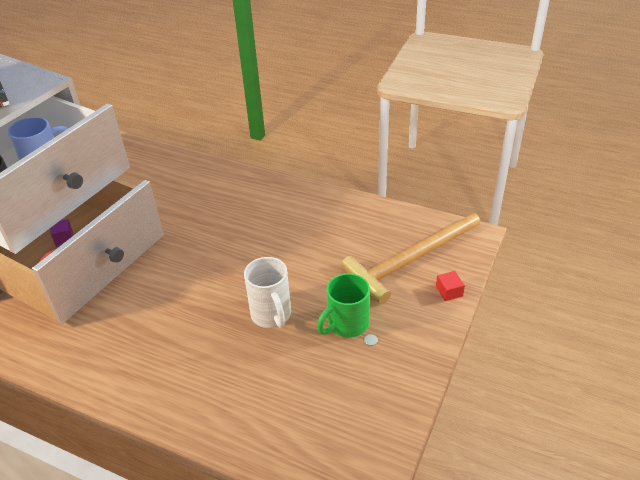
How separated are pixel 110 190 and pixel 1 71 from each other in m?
0.281

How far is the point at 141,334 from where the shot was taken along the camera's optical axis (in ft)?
3.706

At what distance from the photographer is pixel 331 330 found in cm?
109.3

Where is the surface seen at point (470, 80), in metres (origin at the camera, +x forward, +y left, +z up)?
(2.002, -0.452, 0.479)

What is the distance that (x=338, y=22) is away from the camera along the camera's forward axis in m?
3.372

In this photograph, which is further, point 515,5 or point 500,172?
point 515,5

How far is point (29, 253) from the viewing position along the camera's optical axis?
4.161 feet

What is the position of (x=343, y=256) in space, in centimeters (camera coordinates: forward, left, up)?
(125.0, -4.4, -3.1)

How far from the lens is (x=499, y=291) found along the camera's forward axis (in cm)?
199.1

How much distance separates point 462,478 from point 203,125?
5.726 ft

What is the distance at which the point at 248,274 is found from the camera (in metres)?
1.106

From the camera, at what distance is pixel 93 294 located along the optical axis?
46.38 inches

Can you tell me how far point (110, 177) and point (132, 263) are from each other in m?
0.175

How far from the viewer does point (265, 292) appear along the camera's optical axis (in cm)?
106.9

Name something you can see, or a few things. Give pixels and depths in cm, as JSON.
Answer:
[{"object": "hammer", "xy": [406, 257], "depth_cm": 120.9}, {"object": "block", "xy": [61, 232], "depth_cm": 126.1}]

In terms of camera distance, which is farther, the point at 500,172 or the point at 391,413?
the point at 500,172

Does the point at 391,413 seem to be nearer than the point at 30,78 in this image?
Yes

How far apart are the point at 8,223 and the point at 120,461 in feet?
2.724
